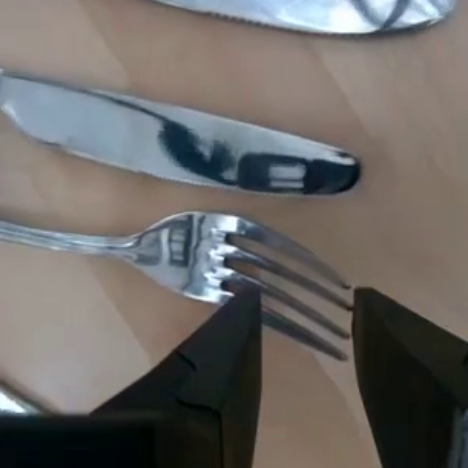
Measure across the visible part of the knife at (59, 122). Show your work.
True span ≈ 1.9 cm
Opposite edges: (54, 146), (67, 86)
Apparent span = √((67 − 54)² + (146 − 86)²) = 61 px
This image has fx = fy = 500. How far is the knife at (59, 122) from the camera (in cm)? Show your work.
Depth = focal length × true span / apparent span = 500 × 1.9 / 61 = 15.6 cm
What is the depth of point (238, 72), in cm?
13.8
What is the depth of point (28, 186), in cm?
16.0
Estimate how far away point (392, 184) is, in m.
0.134
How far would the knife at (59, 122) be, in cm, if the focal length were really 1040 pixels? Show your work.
Depth = focal length × true span / apparent span = 1040 × 1.9 / 61 = 32.4 cm
